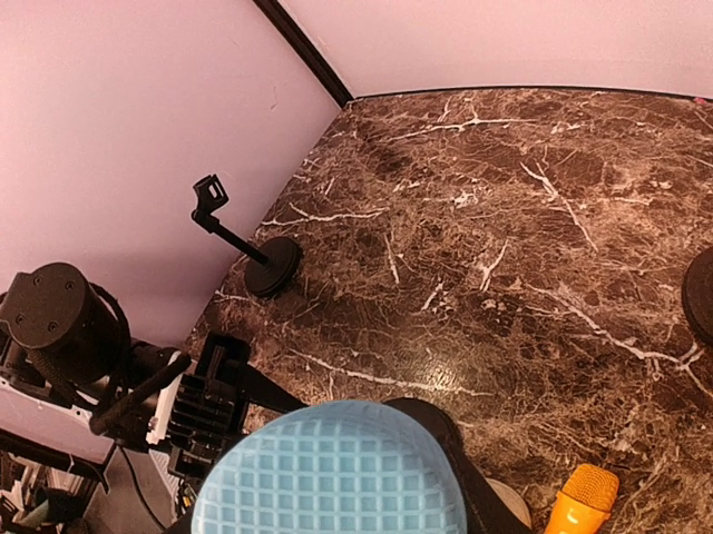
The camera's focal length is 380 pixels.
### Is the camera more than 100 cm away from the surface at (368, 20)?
No

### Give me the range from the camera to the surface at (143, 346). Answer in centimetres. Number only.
24.2

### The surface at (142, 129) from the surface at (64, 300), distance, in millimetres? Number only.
527

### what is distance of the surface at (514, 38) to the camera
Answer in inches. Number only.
18.9

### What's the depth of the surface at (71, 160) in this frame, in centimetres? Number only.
50.8

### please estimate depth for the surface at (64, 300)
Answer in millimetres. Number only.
172

